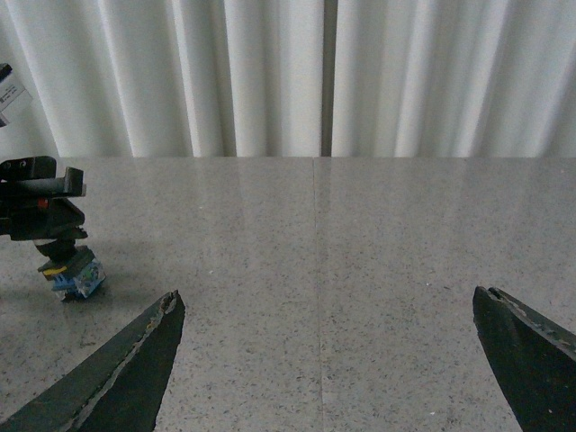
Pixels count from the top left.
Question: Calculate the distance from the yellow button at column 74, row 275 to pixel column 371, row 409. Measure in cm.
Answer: Between the yellow button at column 74, row 275 and pixel column 371, row 409, the distance is 26.6 cm.

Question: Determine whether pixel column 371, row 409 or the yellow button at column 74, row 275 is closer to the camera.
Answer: Comparing pixel column 371, row 409 and the yellow button at column 74, row 275, the smaller distance from the camera belongs to pixel column 371, row 409.

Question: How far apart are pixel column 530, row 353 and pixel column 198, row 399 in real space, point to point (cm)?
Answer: Pixel column 530, row 353 and pixel column 198, row 399 are 22.7 cm apart.

